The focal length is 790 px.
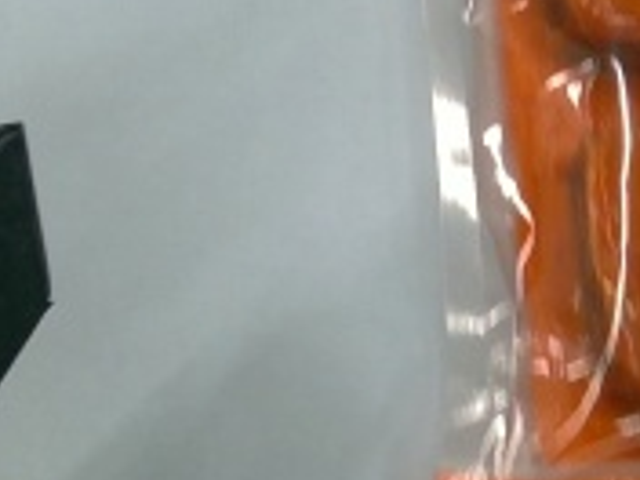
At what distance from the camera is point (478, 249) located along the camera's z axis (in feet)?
0.527

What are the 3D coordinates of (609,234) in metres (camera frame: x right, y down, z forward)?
(0.055, -0.001, 0.149)

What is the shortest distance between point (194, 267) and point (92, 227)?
0.072 feet

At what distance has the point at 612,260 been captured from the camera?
14.7 cm

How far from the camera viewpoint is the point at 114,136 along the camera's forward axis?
0.545 feet

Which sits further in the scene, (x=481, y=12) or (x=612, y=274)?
(x=481, y=12)

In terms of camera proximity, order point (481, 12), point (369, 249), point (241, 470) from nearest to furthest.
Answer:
point (241, 470) → point (369, 249) → point (481, 12)

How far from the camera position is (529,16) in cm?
16.9

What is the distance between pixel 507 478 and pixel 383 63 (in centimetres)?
9.4

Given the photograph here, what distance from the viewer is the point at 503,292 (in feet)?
0.514

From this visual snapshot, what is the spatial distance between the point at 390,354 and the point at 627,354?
42mm

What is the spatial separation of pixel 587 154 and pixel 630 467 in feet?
0.192

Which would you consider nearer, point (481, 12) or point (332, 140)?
point (332, 140)

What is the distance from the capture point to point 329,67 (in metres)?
0.179

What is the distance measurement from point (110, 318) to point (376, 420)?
0.052 metres

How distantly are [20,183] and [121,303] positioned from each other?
0.191 feet

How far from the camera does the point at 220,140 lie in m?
0.168

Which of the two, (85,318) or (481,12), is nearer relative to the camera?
(85,318)

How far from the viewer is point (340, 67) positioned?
0.179 m

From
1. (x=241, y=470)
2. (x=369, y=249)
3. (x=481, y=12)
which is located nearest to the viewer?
(x=241, y=470)

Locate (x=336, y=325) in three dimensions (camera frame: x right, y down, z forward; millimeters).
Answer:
(3, 16, 151)

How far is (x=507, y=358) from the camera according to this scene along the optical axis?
0.493 ft

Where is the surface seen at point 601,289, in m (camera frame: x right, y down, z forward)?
(0.052, 0.009, 0.146)
